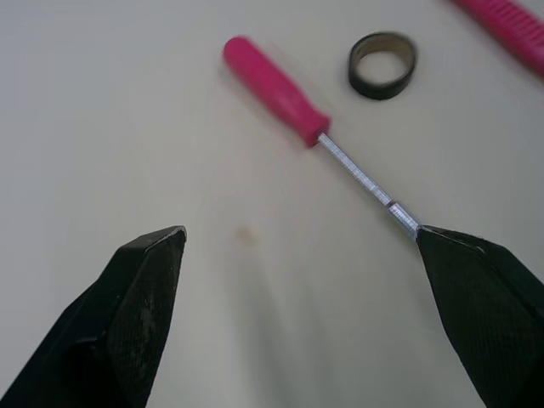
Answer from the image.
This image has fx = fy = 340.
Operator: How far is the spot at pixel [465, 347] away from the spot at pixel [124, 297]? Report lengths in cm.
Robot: 8 centimetres
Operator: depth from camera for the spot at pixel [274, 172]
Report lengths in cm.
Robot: 19 centimetres
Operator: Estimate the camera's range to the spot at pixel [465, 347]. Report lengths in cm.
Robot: 8 centimetres
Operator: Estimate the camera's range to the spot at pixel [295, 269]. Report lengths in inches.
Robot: 7 inches
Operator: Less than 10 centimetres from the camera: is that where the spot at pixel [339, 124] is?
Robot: no
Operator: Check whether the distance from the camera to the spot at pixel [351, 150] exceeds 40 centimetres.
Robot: no
